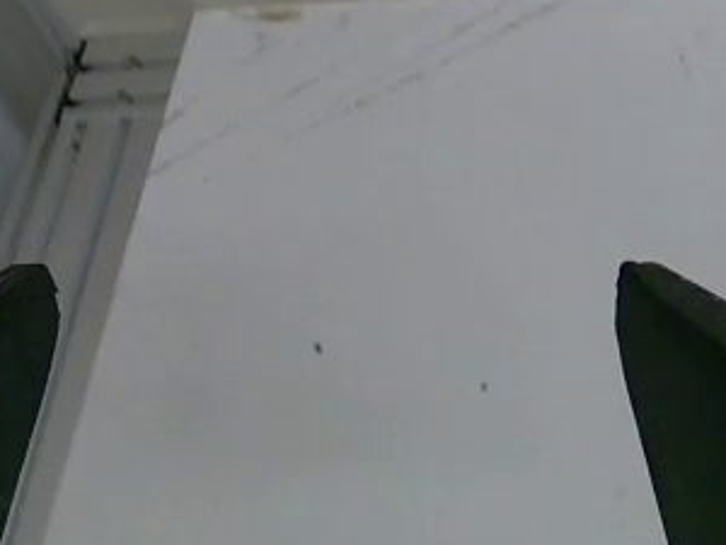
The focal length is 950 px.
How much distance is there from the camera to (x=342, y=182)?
0.501 metres

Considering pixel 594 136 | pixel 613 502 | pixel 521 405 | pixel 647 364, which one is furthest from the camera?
pixel 594 136

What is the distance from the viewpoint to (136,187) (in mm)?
542

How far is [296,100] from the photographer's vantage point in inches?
21.16

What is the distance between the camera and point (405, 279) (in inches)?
18.26

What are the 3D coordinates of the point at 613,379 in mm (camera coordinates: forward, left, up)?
(417, -109, -46)

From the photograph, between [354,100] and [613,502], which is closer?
[613,502]

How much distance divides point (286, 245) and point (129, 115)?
6.33 inches

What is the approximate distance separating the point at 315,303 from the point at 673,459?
346 millimetres

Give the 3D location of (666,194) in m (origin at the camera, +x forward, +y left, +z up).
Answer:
(0.459, -0.148, 0.038)

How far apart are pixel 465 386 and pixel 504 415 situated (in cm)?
2.2

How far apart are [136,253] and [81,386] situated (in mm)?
74

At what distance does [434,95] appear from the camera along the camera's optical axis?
0.520 m

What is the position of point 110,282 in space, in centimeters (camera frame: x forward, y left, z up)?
(51.1, 13.6, -0.5)

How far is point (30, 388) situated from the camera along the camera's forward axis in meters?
0.142

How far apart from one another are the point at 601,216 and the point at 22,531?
0.310 meters

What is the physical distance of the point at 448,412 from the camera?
424 millimetres

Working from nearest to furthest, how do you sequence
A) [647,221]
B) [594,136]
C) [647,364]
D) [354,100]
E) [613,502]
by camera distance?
[647,364] < [613,502] < [647,221] < [594,136] < [354,100]

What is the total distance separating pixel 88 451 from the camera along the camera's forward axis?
44.9 cm

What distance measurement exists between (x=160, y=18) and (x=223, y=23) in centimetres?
4.9

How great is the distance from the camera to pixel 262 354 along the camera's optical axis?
0.458m

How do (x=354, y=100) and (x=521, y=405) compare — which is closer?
(x=521, y=405)

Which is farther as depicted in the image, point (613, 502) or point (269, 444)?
point (269, 444)
